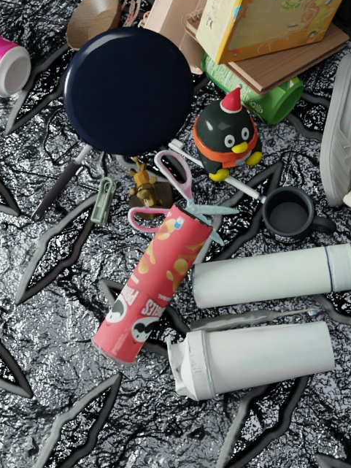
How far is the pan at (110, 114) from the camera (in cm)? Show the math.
Edges: (169, 40), (37, 217)
Real size across the line of sight ≈ 33.9 cm
Size in the image = √((169 − 37)² + (217 − 40)²) = 221 px
Focal length ≈ 670 px
Depth = focal length × real size / size in the image = 670 × 33.9 / 221 = 102.8 cm
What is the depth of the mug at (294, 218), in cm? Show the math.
Edges: (264, 223), (335, 223)
Real size across the line of sight ≈ 10.2 cm
Size in the image = 335 − 264 = 71 px
Depth = focal length × real size / size in the image = 670 × 10.2 / 71 = 96.3 cm
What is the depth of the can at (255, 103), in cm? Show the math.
Edges: (201, 64), (303, 90)
Real size across the line of sight ≈ 16.0 cm
Size in the image = √((303 − 201)² + (90 − 64)²) = 105 px
Depth = focal length × real size / size in the image = 670 × 16.0 / 105 = 102.1 cm
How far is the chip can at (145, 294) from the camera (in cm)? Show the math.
Edges: (188, 212), (104, 355)
Real size across the line of sight ≈ 23.7 cm
Size in the image = √((188 − 104)² + (355 − 212)²) = 166 px
Depth = focal length × real size / size in the image = 670 × 23.7 / 166 = 95.7 cm
